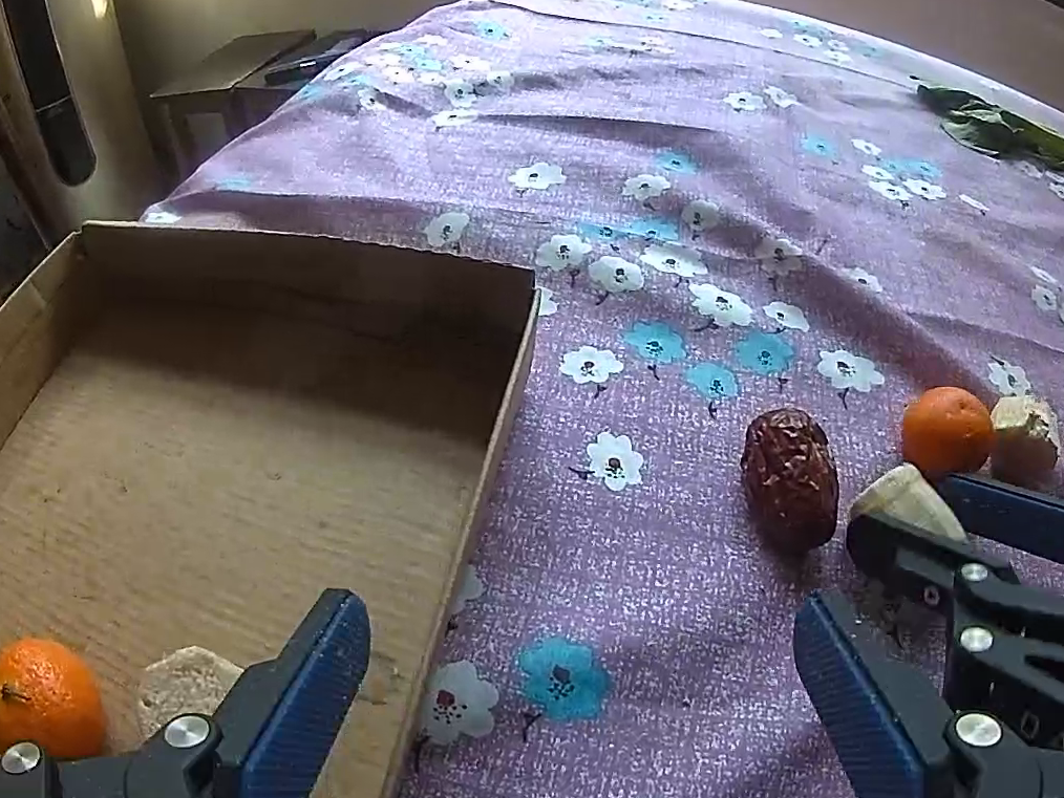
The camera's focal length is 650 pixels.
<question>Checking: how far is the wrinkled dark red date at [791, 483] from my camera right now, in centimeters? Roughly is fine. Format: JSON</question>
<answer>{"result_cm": 18}</answer>
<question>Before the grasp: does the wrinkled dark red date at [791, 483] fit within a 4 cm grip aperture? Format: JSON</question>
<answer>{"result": true}</answer>
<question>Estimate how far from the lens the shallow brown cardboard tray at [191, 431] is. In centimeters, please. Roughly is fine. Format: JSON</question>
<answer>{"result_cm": 19}</answer>
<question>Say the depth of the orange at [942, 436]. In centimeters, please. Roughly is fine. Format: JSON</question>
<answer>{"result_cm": 19}</answer>
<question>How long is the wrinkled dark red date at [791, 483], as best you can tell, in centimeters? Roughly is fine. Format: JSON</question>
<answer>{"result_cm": 4}</answer>
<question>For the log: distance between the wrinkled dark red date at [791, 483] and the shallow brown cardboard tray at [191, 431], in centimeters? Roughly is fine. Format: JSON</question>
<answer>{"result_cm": 19}</answer>
